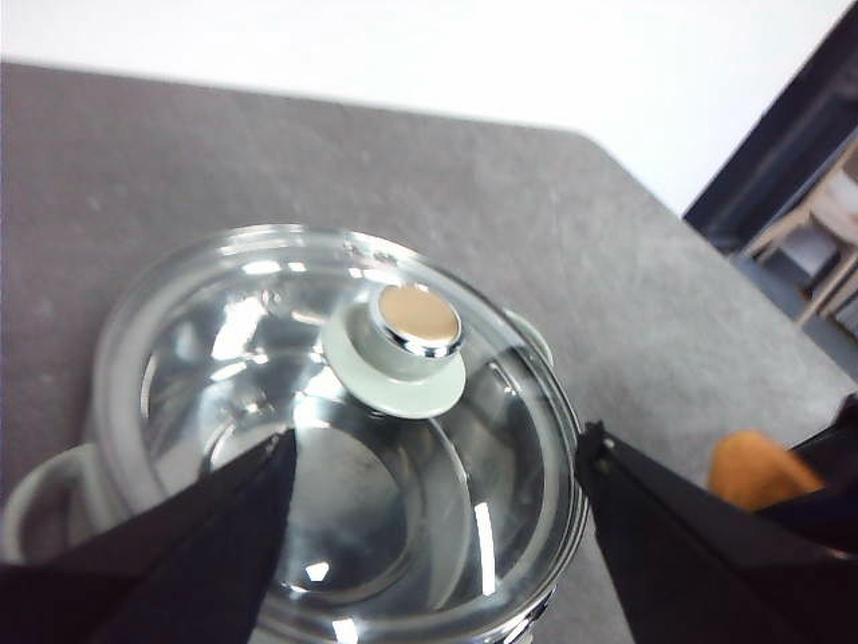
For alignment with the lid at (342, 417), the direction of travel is left.
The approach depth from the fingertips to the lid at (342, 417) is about 10 in.
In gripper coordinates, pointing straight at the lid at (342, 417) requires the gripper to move down.
